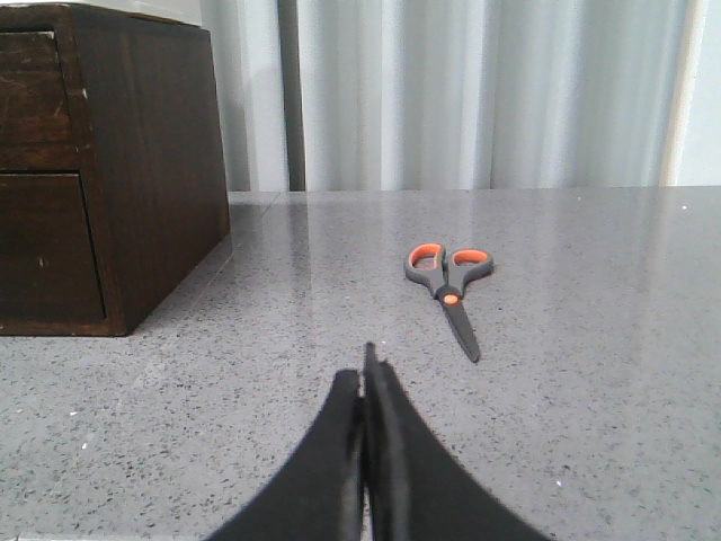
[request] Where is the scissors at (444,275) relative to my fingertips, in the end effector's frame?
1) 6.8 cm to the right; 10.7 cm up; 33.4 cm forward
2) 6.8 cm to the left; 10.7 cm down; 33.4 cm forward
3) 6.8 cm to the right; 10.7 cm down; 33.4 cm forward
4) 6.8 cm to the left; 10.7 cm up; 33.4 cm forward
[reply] 3)
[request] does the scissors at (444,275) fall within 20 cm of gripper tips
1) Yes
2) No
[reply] 2)
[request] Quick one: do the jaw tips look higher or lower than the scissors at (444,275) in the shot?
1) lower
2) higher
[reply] 1)
